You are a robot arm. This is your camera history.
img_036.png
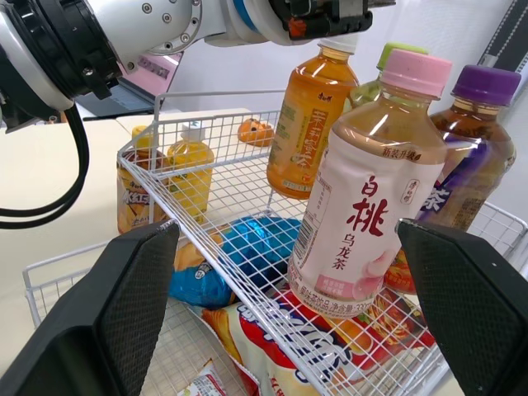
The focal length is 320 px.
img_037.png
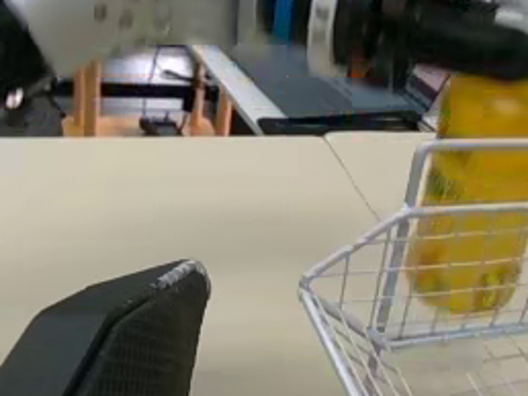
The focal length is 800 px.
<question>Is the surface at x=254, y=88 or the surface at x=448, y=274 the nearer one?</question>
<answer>surface at x=448, y=274</answer>
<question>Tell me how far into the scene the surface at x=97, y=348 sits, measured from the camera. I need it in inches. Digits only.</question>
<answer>3.0</answer>
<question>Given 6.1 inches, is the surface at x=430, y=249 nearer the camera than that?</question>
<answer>Nope</answer>
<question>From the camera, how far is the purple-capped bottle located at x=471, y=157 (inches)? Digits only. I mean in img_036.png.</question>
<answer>7.8</answer>
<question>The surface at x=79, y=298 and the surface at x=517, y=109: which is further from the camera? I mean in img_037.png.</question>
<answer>surface at x=517, y=109</answer>
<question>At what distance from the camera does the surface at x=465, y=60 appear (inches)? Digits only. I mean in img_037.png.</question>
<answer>14.0</answer>
